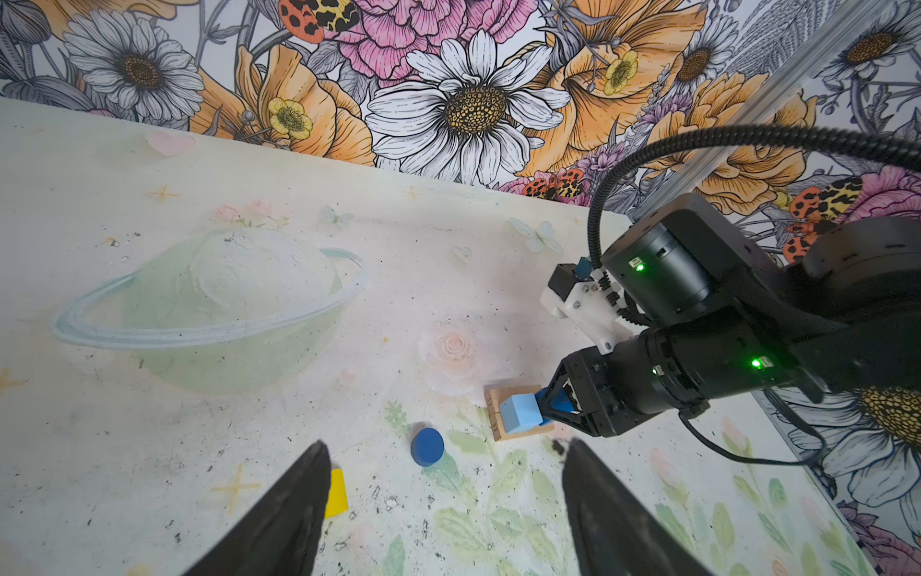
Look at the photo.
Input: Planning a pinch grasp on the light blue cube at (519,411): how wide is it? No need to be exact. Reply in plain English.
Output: From the image, the width of the light blue cube at (519,411) is estimated at 4 centimetres.
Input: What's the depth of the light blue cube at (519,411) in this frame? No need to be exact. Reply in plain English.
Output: From the viewpoint of this photo, the light blue cube at (519,411) is 34 centimetres away.
